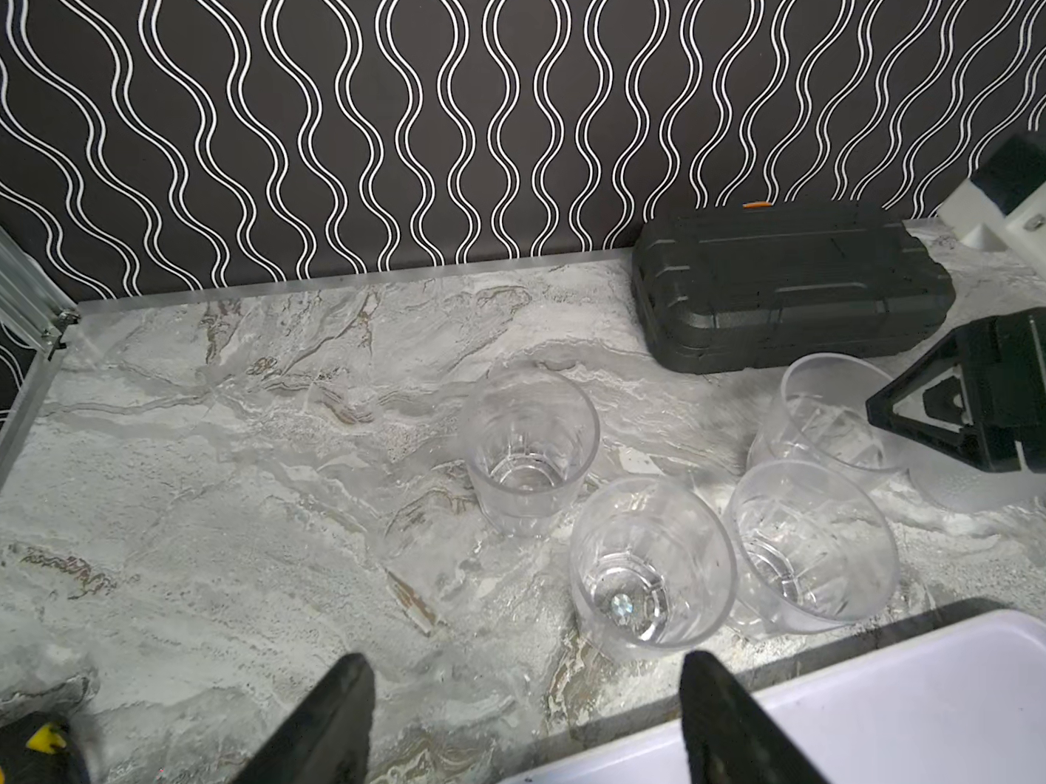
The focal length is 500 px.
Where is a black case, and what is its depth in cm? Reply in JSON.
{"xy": [756, 287], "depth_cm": 39.6}
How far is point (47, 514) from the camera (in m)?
0.345
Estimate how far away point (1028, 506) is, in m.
0.365
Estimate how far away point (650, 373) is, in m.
0.431
